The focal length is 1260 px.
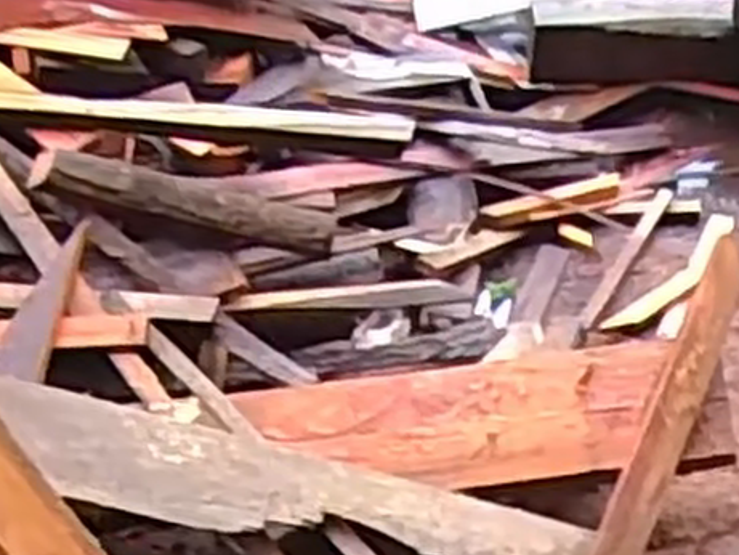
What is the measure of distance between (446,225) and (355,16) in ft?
1.921

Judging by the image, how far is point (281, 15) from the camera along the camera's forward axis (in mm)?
2227

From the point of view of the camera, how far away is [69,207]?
175.1 centimetres

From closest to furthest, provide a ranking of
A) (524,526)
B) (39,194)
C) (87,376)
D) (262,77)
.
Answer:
(524,526) < (87,376) < (39,194) < (262,77)

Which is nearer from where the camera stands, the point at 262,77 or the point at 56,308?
the point at 56,308

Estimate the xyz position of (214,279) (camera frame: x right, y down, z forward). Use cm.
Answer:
(-21.0, 0.4, 174.4)

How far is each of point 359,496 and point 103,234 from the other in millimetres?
559

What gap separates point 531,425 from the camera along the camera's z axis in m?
1.479

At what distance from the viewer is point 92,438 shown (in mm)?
1488

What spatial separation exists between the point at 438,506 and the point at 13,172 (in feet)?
2.579

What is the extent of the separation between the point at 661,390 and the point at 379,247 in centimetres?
52.7

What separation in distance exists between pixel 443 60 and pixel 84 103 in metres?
0.677

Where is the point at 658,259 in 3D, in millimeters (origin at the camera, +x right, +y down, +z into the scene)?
(446, -29, 1928)

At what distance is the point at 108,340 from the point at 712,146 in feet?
3.679

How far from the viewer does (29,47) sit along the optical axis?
1.947 m

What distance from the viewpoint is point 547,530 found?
4.582ft

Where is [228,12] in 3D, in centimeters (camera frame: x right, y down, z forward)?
(-22.9, -43.4, 213.4)

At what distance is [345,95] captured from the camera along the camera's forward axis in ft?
6.729

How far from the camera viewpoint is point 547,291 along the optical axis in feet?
6.179

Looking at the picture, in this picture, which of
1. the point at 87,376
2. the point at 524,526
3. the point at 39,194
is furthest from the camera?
the point at 39,194

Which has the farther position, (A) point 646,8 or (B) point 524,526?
(A) point 646,8

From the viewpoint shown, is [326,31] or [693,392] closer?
[693,392]

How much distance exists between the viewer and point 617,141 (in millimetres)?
2160
